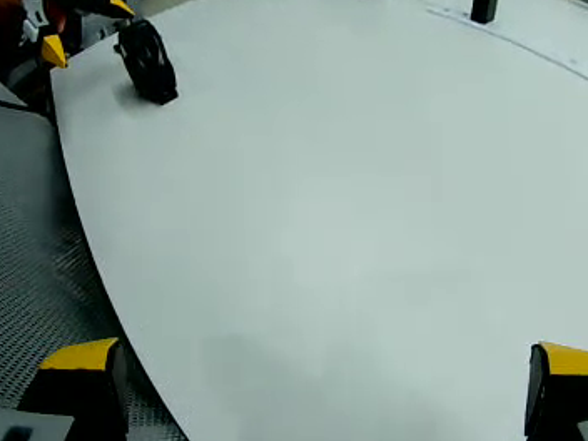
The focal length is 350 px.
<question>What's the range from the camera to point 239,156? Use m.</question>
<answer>0.298 metres</answer>
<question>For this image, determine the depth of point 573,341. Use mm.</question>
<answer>164 millimetres</answer>
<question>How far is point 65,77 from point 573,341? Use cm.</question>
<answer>72.8 centimetres</answer>
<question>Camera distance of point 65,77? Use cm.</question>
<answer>48.2 centimetres</answer>
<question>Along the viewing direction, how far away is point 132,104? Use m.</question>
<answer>0.380 metres</answer>
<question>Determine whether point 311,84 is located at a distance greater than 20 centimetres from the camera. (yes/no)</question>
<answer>yes</answer>
